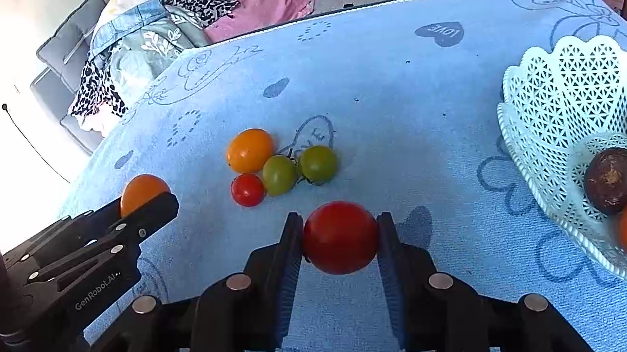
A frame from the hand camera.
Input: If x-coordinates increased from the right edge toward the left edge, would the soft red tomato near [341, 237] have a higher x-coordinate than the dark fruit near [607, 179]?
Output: Yes.
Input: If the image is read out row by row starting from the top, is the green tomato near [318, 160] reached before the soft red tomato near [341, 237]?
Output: Yes.
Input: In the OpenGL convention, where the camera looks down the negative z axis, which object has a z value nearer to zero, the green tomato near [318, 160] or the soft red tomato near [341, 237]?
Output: The soft red tomato.
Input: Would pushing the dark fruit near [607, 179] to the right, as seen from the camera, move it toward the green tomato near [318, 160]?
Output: No.
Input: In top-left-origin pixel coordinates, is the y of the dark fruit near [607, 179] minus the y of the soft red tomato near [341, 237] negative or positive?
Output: Negative.
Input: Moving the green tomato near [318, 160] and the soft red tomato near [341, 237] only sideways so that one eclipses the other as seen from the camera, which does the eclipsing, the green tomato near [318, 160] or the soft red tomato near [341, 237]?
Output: The soft red tomato.
